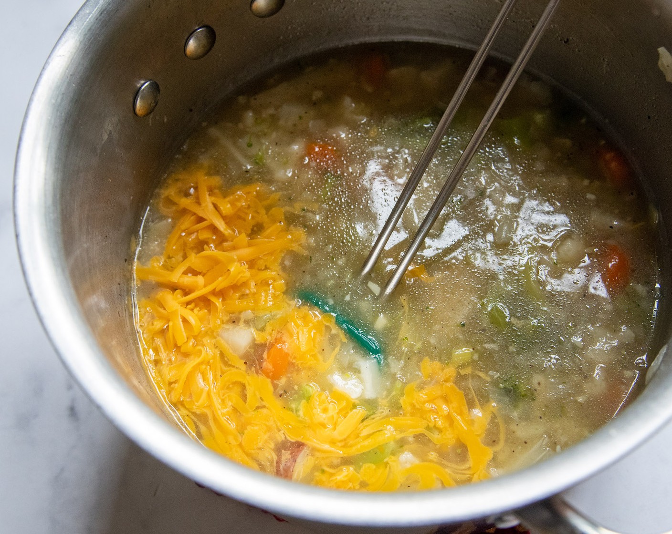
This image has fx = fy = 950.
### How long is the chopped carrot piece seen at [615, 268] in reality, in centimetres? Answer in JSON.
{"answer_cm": 1.8}

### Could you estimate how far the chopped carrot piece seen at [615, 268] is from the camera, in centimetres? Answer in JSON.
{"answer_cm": 34.3}

